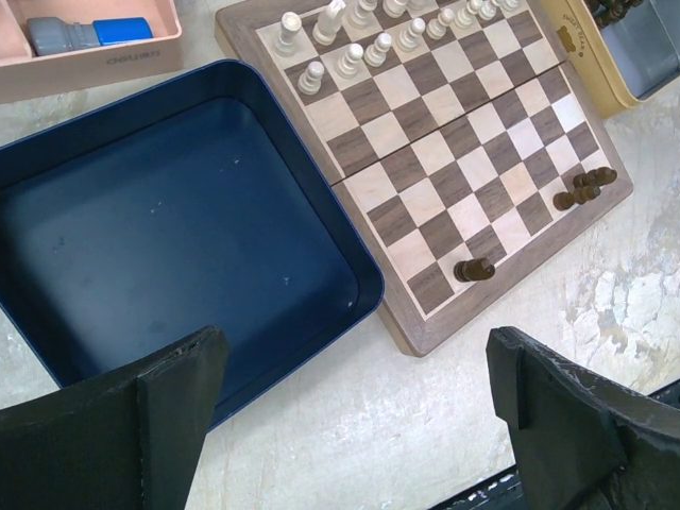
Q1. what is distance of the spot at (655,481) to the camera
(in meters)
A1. The depth is 0.058 meters.

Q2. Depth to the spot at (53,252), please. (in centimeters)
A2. The camera is 29.9 centimeters from the spot at (53,252).

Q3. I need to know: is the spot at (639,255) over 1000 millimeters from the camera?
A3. No

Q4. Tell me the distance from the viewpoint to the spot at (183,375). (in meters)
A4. Its depth is about 0.118 meters.

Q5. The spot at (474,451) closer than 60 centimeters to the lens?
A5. Yes

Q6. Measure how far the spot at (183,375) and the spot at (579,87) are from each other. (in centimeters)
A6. Around 44.2 centimeters.

